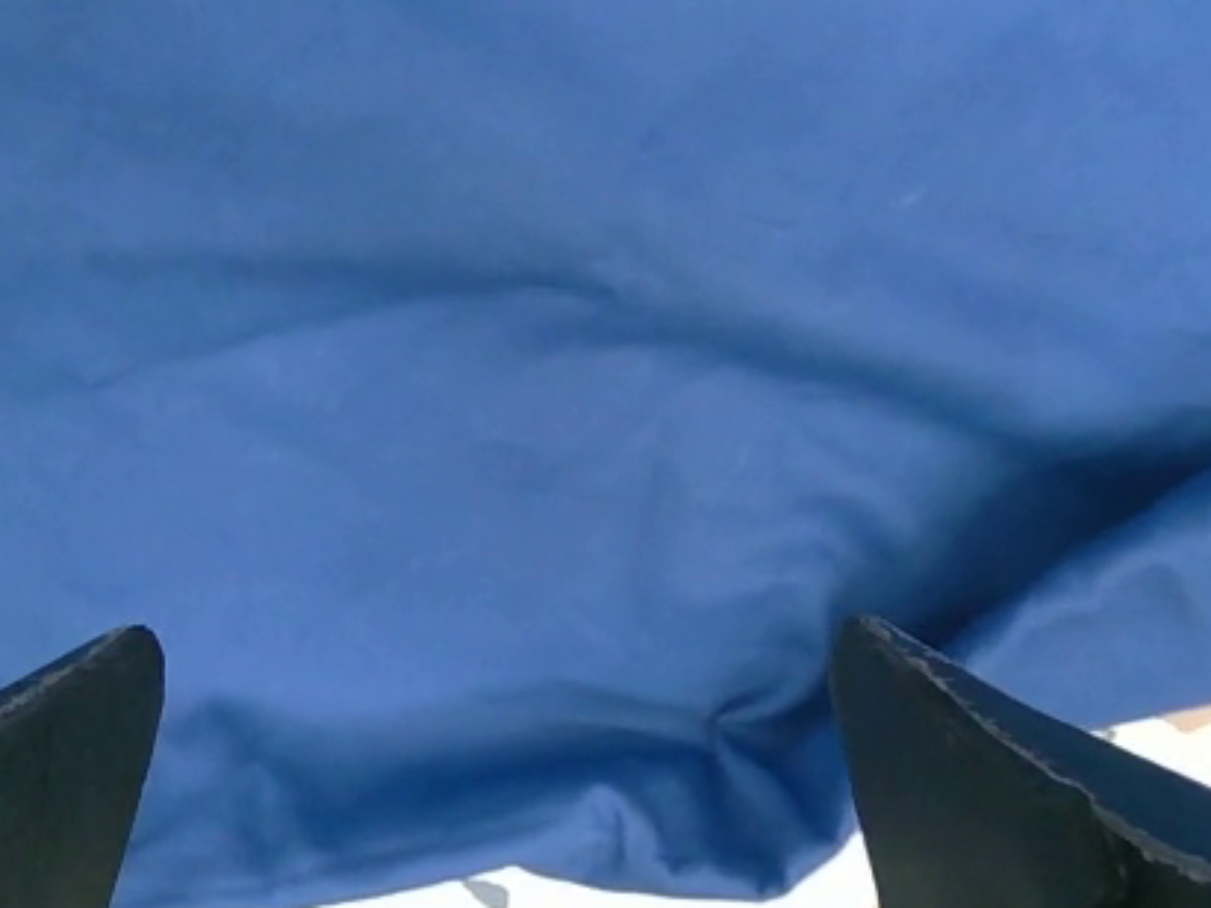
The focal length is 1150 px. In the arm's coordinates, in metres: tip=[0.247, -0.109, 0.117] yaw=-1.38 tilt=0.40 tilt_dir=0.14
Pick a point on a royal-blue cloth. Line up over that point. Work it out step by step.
Royal-blue cloth: pixel (472, 231)
Spot straight below the gripper: (503, 361)
Gap right in the picture ≈ -0.006 m
Gap up in the picture ≈ 0.028 m
Picture right, in the arm's axes = (cos(yaw), sin(yaw)) = (cos(-1.38), sin(-1.38)) = (0.190, -0.982)
Picture up, in the arm's axes = (-sin(yaw), cos(yaw)) = (0.982, 0.190)
Move = gap right · picture right + gap up · picture up = -0.006 · (0.190, -0.982) + 0.028 · (0.982, 0.190) = (0.026, 0.011) m
Target = tip + move = (0.247, -0.109) + (0.026, 0.011) = (0.273, -0.098) m
Distance to move = √(0.026² + 0.011²) = 0.028 m
Lined up before moving (within 0.02 m)? 0.028 ≥ 0.02, so no
